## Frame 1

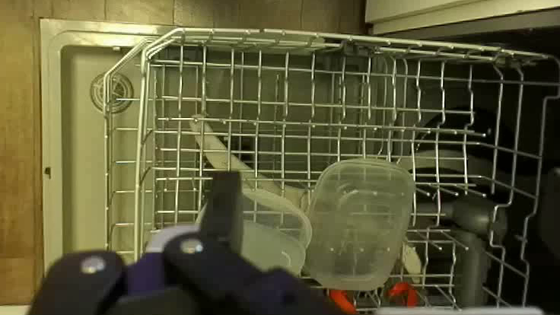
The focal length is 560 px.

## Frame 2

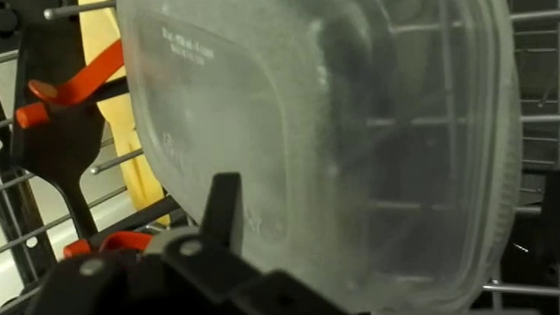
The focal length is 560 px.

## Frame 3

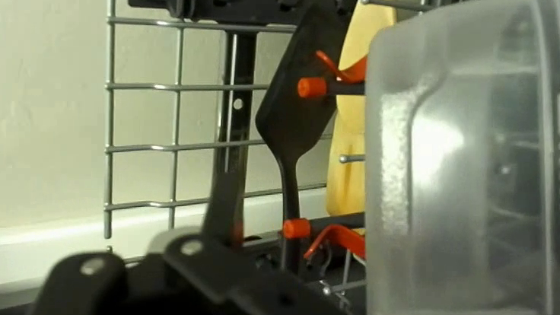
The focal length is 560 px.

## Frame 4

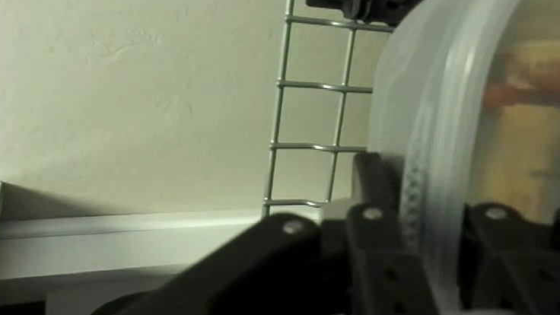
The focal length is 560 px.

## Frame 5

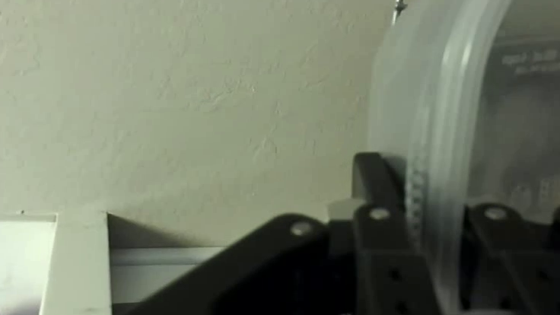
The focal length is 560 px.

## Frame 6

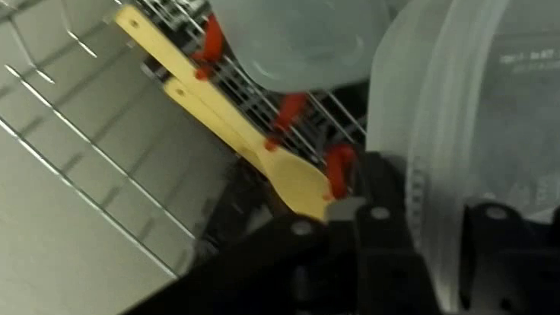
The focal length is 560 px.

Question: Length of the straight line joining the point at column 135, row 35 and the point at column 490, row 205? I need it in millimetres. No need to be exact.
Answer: About 444 mm

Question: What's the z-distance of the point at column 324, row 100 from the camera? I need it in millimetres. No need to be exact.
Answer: About 535 mm

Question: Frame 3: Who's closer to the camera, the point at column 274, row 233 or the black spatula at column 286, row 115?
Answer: The black spatula at column 286, row 115

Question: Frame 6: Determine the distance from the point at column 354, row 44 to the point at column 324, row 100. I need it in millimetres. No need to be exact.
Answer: About 144 mm

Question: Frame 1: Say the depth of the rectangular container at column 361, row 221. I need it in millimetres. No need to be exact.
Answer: About 762 mm

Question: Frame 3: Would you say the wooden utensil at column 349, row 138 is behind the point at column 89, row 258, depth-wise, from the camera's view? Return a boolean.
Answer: True

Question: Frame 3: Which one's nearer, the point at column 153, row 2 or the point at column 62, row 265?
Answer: The point at column 62, row 265

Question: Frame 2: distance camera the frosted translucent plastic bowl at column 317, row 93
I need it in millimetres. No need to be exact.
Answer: About 154 mm

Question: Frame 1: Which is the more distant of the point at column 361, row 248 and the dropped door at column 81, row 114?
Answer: The dropped door at column 81, row 114

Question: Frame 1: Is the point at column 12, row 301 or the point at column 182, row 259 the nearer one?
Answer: The point at column 182, row 259

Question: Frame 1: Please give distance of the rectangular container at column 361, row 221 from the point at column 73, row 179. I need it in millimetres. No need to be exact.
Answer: About 642 mm

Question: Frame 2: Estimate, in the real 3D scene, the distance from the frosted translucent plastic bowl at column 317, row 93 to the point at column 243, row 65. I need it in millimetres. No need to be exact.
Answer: About 34 mm

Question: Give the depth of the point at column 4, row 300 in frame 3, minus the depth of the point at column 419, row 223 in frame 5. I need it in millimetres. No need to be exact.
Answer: 249 mm

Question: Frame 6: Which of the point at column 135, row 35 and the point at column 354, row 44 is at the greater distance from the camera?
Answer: The point at column 135, row 35

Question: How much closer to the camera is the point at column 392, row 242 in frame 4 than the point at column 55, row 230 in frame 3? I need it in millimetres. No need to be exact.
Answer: 352 mm

